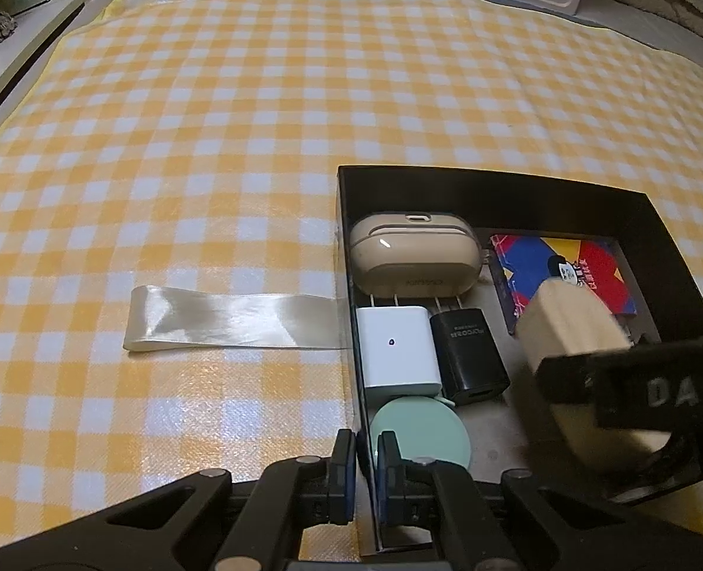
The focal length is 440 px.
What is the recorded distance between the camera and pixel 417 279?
22.9cm

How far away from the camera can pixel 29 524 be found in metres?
0.15

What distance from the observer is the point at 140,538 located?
0.06 meters

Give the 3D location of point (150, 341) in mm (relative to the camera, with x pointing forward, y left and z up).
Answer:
(212, 105, -27)

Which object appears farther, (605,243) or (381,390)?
(605,243)

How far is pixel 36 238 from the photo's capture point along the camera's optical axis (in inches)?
9.71

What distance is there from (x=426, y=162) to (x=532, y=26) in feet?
1.15

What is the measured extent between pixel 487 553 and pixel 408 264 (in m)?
0.17

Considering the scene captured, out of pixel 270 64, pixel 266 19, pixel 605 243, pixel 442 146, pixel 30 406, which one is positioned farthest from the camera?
pixel 266 19

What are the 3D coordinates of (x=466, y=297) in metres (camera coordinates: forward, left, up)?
(0.255, -0.068, -0.006)

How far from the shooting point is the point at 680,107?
438 millimetres

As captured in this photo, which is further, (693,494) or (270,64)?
(270,64)

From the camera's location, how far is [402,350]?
20.2 cm

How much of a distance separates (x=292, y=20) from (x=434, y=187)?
0.35m

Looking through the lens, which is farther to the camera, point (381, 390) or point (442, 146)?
point (442, 146)

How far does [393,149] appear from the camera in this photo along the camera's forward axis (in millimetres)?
327

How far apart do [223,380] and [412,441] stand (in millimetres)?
98

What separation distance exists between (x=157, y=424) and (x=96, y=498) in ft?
0.17

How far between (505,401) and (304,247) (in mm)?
146

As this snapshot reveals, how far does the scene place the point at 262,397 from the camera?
0.21 metres

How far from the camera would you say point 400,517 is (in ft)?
0.30

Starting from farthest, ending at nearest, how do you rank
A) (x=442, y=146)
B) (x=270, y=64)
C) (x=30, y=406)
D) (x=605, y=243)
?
(x=270, y=64), (x=442, y=146), (x=605, y=243), (x=30, y=406)

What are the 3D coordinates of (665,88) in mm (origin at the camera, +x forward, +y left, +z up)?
(455, -430, 294)
